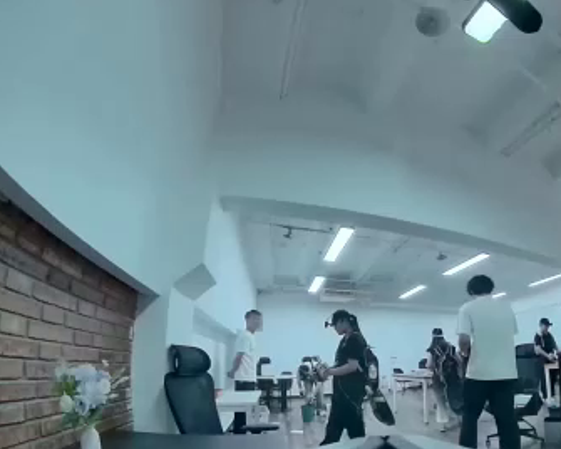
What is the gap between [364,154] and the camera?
2.09 m

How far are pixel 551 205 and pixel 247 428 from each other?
4269mm

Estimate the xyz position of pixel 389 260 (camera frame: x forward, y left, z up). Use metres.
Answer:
(4.404, -1.999, -0.611)

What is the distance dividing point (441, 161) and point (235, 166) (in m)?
1.84

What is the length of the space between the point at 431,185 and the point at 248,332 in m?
2.64

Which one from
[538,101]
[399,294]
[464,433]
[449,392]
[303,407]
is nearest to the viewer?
[464,433]

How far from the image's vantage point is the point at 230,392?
212.3 cm

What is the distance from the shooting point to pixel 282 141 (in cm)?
207.5

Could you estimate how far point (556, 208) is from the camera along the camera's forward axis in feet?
7.16

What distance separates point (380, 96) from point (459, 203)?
4.141 feet

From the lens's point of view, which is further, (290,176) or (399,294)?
(399,294)

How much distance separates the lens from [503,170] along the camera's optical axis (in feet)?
7.50

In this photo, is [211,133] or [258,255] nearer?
[211,133]

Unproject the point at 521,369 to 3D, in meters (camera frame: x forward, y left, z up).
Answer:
(1.636, -2.693, -1.534)

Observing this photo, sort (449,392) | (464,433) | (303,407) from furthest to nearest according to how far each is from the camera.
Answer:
1. (303,407)
2. (449,392)
3. (464,433)

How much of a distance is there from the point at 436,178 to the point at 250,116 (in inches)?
65.84

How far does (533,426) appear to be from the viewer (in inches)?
45.69

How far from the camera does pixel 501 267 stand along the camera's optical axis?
334.4 centimetres

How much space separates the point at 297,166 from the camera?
6.480 feet

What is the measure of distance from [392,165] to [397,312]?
3502 millimetres

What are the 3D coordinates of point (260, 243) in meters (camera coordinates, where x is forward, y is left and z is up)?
(4.467, 0.342, -0.317)

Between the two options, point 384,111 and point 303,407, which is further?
point 303,407

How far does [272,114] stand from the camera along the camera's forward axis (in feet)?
7.21
